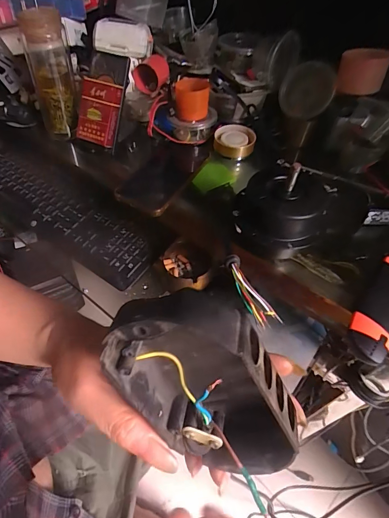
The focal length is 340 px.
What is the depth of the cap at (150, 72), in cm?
53.6
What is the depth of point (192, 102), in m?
0.51
